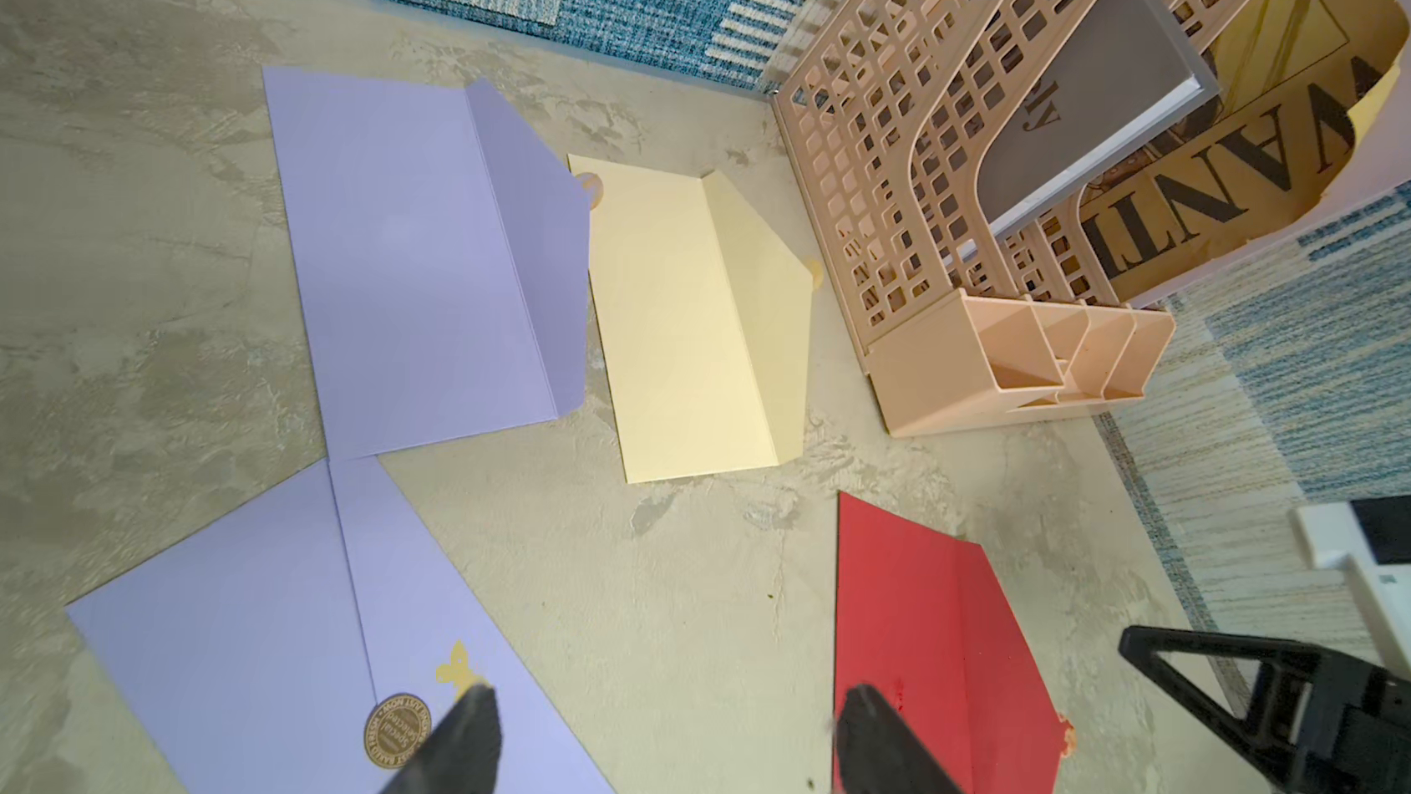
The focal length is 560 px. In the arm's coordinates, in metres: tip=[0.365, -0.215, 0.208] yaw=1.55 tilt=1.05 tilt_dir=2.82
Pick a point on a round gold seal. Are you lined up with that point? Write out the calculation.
Round gold seal: at (399, 720)
Where the gripper would land if it went straight down: (481, 720)
Gap right in the image ≈ -0.032 m
Gap up in the image ≈ -0.001 m
Image right, in the arm's axes = (cos(yaw), sin(yaw)) = (cos(1.55), sin(1.55)) = (0.021, 1.000)
Image up, in the arm's axes = (-sin(yaw), cos(yaw)) = (-1.000, 0.021)
Move = gap right × image right + gap up × image up = -0.032 × (0.021, 1.000) + (-0.001) × (-1.000, 0.021) = (0.000, -0.032) m
Goal = tip + move = (0.365, -0.215) + (0.000, -0.032) = (0.365, -0.247) m
Distance to move = √(0.000² + (-0.032)²) = 0.032 m
Lined up (within 0.02 m)? 0.032 ≥ 0.02, so no
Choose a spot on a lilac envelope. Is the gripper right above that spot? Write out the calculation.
Lilac envelope: at (439, 222)
Where the gripper would land if it went straight down: (481, 720)
Gap right in the image ≈ -0.063 m
Gap up in the image ≈ 0.234 m
Image right, in the arm's axes = (cos(yaw), sin(yaw)) = (cos(1.55), sin(1.55)) = (0.021, 1.000)
Image up, in the arm's axes = (-sin(yaw), cos(yaw)) = (-1.000, 0.021)
Move = gap right × image right + gap up × image up = -0.063 × (0.021, 1.000) + 0.234 × (-1.000, 0.021) = (-0.235, -0.058) m
Goal = tip + move = (0.365, -0.215) + (-0.235, -0.058) = (0.130, -0.273) m
Distance to move = √((-0.235)² + (-0.058)²) = 0.242 m
Lined up (within 0.02 m)? 0.242 ≥ 0.02, so no
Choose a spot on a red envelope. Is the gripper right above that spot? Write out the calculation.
Red envelope: at (929, 633)
Where the gripper would land if it went straight down: (481, 720)
Gap right in the image ≈ 0.280 m
Gap up in the image ≈ 0.048 m
Image right, in the arm's axes = (cos(yaw), sin(yaw)) = (cos(1.55), sin(1.55)) = (0.021, 1.000)
Image up, in the arm's axes = (-sin(yaw), cos(yaw)) = (-1.000, 0.021)
Move = gap right × image right + gap up × image up = 0.280 × (0.021, 1.000) + 0.048 × (-1.000, 0.021) = (-0.042, 0.281) m
Goal = tip + move = (0.365, -0.215) + (-0.042, 0.281) = (0.323, 0.066) m
Distance to move = √((-0.042)² + 0.281²) = 0.284 m
Lined up (within 0.02 m)? 0.284 ≥ 0.02, so no
